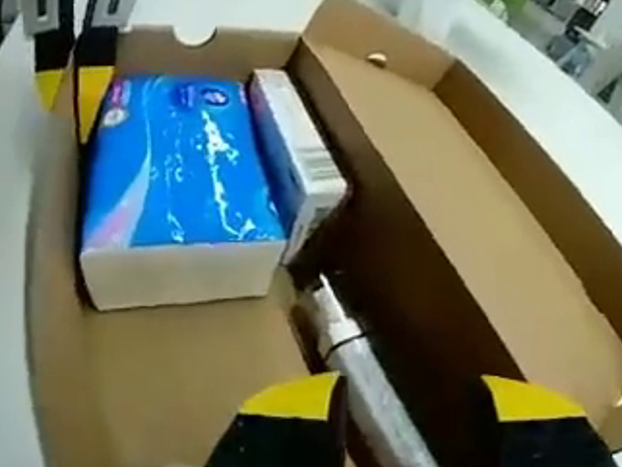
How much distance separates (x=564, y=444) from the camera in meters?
0.06

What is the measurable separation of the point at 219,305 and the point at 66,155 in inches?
4.56

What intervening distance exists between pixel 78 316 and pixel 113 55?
5.46 inches

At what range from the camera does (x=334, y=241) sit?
234mm

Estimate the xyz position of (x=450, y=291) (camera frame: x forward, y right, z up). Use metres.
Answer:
(0.163, 0.058, -0.025)

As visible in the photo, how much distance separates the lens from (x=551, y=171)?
0.26m

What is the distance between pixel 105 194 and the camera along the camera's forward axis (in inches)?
6.90

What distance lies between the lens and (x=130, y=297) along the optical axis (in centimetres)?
19.0

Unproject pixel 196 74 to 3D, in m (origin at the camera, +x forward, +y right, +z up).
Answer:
(0.252, -0.080, 0.103)

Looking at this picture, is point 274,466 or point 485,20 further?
point 485,20

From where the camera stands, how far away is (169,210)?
0.18 metres

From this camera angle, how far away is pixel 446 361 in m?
0.17

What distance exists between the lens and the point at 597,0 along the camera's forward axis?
346.9 cm

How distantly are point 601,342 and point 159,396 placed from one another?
0.25m

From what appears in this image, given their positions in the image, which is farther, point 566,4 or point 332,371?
point 566,4

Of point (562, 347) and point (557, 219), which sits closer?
point (562, 347)

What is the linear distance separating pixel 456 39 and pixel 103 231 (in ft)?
2.46
